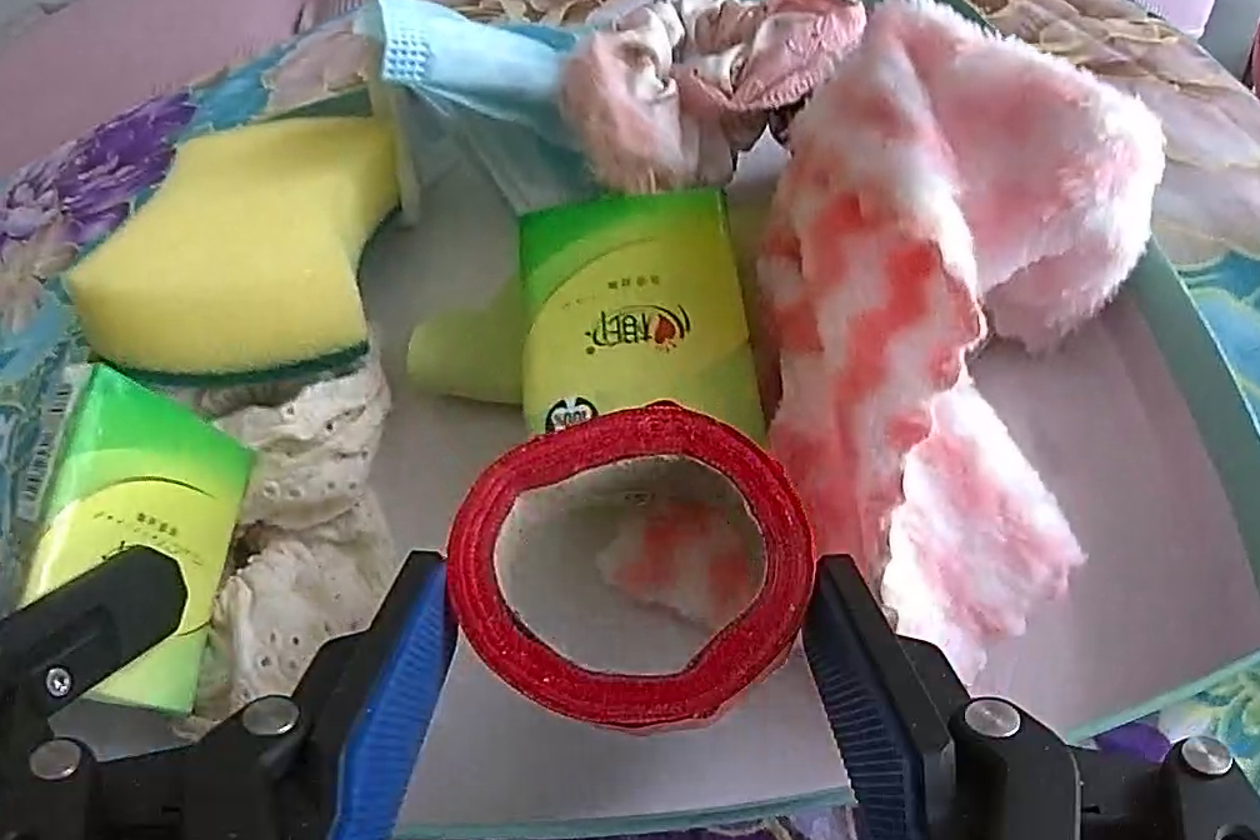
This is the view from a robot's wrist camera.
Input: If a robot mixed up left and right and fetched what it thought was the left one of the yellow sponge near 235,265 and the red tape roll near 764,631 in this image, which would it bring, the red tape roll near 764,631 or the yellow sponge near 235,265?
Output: the red tape roll
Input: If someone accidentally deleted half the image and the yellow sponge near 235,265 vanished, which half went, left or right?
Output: left
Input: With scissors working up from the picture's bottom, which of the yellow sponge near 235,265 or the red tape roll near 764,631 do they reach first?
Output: the red tape roll
